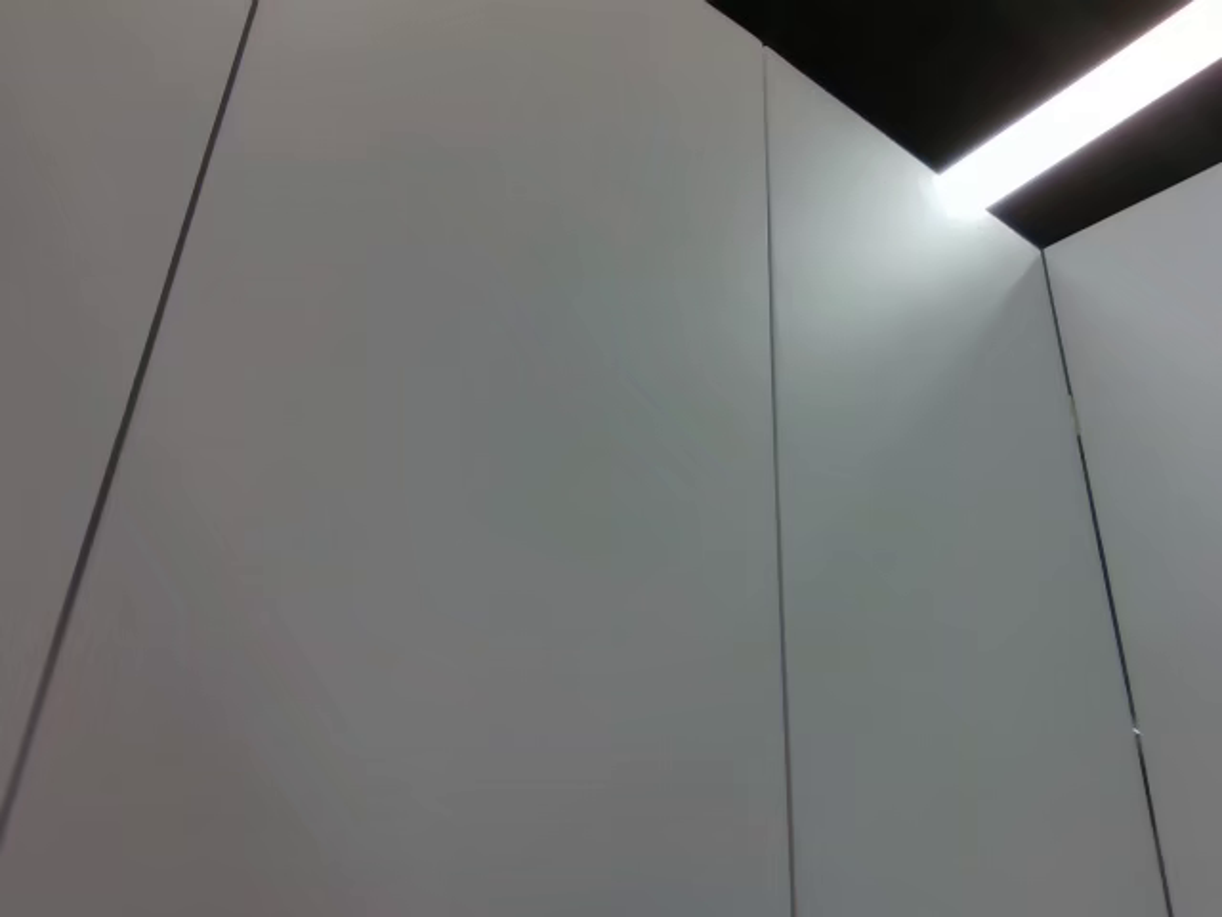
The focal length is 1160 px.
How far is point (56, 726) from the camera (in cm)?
44.5
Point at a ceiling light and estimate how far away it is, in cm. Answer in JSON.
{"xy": [1177, 48], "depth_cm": 263.7}
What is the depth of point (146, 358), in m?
0.519
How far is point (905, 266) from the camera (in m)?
1.006
